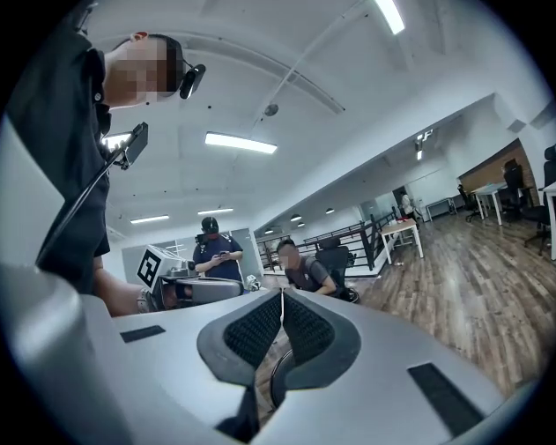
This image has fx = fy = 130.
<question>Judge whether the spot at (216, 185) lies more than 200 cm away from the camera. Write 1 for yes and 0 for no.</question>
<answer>1</answer>
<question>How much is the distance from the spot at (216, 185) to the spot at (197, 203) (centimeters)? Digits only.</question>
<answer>140</answer>
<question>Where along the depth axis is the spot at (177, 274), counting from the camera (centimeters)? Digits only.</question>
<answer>18</answer>
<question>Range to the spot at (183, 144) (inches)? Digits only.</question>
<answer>87</answer>
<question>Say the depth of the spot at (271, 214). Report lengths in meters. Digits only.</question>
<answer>4.71</answer>
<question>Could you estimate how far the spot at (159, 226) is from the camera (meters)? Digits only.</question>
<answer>3.98</answer>
